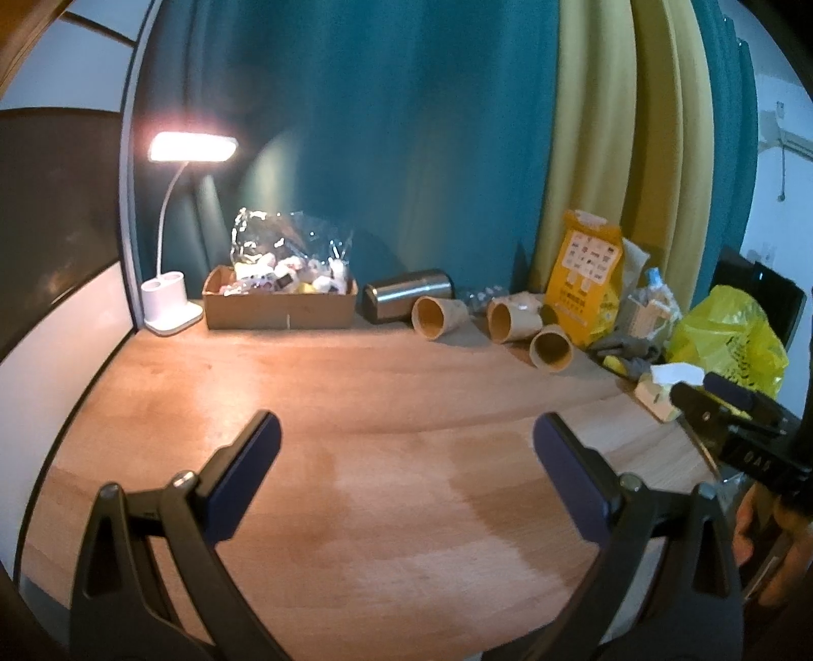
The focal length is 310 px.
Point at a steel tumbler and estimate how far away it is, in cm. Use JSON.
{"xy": [407, 294], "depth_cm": 54.2}
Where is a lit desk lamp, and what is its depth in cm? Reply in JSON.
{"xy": [168, 300], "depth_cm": 41.4}
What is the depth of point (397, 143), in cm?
48.3
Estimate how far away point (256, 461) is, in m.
0.089
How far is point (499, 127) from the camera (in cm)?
50.3
